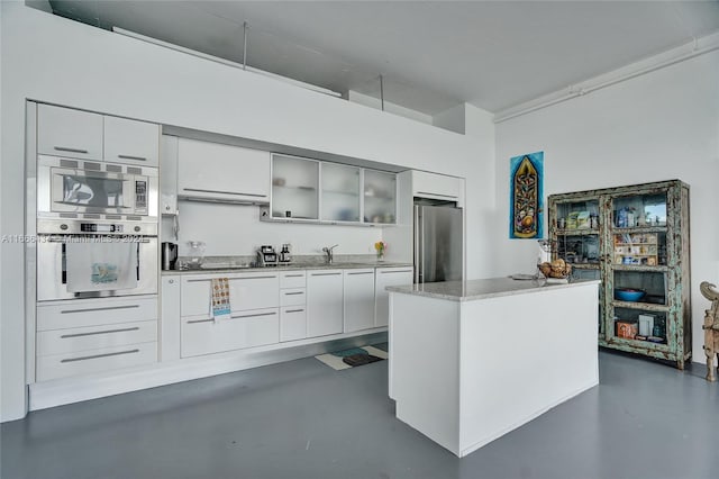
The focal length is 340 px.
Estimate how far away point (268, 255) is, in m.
3.76
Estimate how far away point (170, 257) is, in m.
3.08
